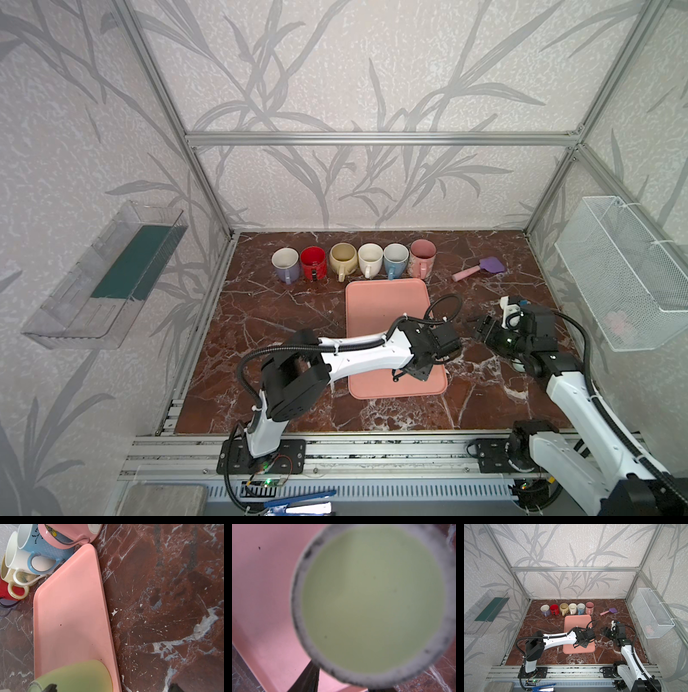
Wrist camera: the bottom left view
- how much further forward from the gripper tips to the light green mug at (75, 690)
Say it as you would aloud.
- Six centimetres.
- Quick one: lateral offset from the jaws to the light green mug at (75, 690)? Say it as you would aloud.
- Left: four centimetres.
